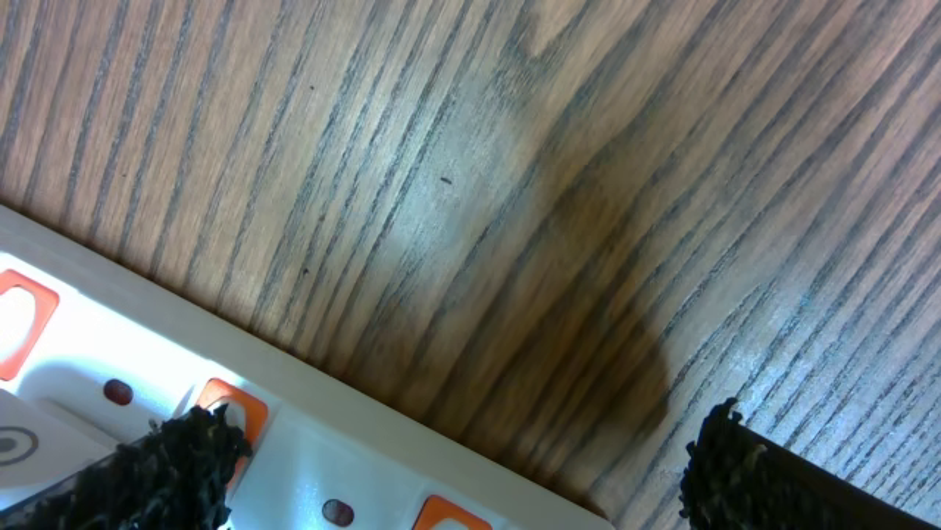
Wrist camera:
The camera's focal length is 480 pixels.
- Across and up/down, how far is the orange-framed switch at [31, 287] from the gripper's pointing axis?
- Left: 10.0 cm; up: 2.1 cm.
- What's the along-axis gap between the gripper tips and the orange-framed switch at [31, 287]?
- 2.4 cm.
